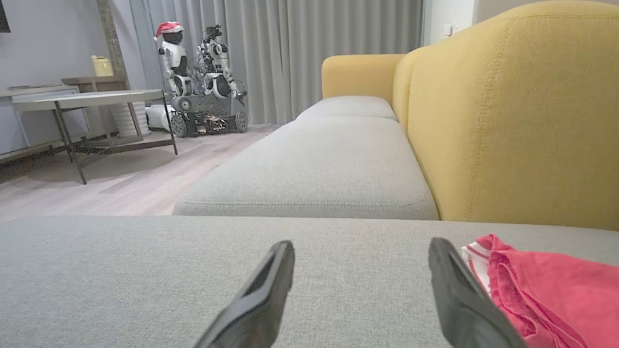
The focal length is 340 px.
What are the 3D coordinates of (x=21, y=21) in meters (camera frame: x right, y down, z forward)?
(-2.027, -1.070, 2.724)

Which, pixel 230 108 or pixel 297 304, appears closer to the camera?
pixel 297 304

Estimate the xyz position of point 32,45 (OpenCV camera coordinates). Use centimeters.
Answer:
(-201.5, -92.8, 280.9)

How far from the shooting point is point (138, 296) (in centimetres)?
32.1

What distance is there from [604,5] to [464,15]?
5.006 ft

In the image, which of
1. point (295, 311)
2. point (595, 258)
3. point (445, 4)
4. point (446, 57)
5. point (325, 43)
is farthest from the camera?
point (325, 43)

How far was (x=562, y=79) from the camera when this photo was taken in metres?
0.467

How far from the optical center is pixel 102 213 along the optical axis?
63.25 inches

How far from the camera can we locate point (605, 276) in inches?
9.09

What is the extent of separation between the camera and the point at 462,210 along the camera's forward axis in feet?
1.904

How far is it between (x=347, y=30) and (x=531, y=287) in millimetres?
3742

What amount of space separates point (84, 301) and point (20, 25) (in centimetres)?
321.8

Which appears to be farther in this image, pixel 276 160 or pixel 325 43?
pixel 325 43

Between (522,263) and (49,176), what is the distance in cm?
270.4

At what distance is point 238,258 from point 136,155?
263.4cm

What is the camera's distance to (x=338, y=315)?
0.874ft

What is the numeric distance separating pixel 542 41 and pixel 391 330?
478 millimetres

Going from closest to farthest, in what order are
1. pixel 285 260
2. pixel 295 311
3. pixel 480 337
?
pixel 480 337
pixel 285 260
pixel 295 311

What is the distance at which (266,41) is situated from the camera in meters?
3.804

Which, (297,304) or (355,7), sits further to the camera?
(355,7)

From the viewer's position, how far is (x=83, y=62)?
127.92 inches

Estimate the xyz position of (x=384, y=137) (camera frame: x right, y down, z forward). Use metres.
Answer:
(0.249, -0.121, 1.113)

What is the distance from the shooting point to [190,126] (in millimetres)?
3379
